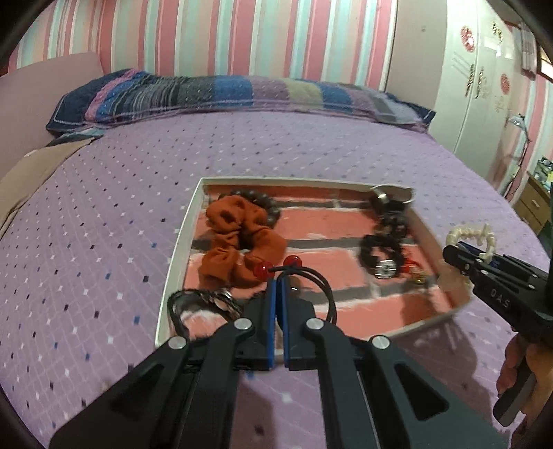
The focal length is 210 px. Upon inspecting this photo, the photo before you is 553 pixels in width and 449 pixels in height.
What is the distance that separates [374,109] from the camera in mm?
917

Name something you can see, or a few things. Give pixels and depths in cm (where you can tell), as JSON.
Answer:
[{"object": "purple dotted bedspread", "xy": [104, 214], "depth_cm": 26.1}, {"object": "orange scrunchie", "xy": [238, 238], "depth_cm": 22.5}, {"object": "white wardrobe", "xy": [484, 86]}, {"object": "black bracelet", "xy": [380, 256]}, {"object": "shallow white tray", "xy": [180, 238], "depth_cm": 20.2}, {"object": "striped pillow", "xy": [225, 93], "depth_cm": 74.9}]

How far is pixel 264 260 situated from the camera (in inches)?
7.67

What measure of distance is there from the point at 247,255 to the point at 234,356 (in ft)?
0.460

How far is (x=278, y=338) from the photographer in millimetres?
149

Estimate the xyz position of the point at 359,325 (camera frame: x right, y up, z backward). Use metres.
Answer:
(0.080, -0.096, -0.179)

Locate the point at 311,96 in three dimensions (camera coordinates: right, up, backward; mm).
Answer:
(161, 590, -828)

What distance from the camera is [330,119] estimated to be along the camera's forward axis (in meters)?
0.800

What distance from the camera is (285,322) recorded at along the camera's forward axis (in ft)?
0.272

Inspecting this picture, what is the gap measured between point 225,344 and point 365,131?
0.883 meters

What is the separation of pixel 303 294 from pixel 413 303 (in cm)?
13.3

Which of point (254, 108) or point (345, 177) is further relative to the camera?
point (254, 108)

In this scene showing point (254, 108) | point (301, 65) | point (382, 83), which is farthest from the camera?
point (382, 83)

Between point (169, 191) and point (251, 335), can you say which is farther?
point (169, 191)

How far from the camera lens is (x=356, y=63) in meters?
1.197

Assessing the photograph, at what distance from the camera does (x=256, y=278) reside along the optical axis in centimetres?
19.3

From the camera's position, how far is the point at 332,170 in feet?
1.362

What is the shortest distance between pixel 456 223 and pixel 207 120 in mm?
794
